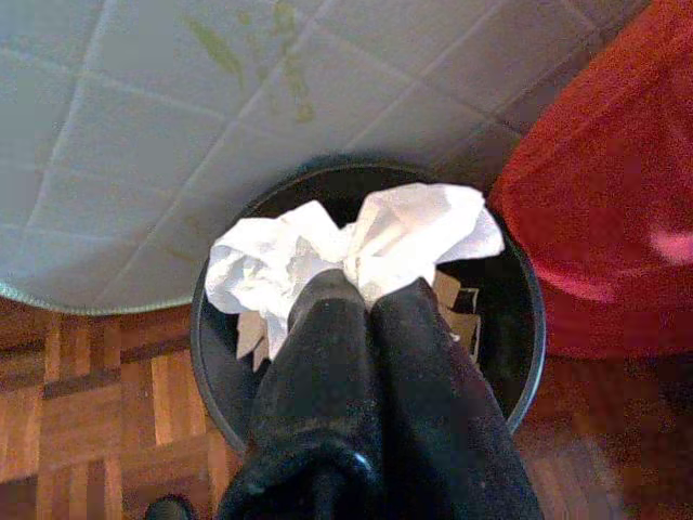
Point (546, 482) — depth? Tell me briefly.

Close to 0.574 m.

Report the depth value at point (194, 93). Tell me briefly.

Looks like 0.314 m.

I'm trying to figure out if point (33, 281) or point (607, 167) is closer to the camera. Which? Tell me briefly.

Point (607, 167), it seems.

If I'm looking through this camera, how far away is point (52, 317)? Tell me briefly.

0.718 m, roughly.

In this picture, how far from the camera is point (636, 405)? Tell me briefly.

0.600 m from the camera.

Please compute the straight-line distance between point (52, 317) and point (636, 405). Tell me briefly.

approx 0.900 m

Please tell me the depth of point (605, 263) as seen from the camera. Tell me briefly.

I'd say 0.337 m.

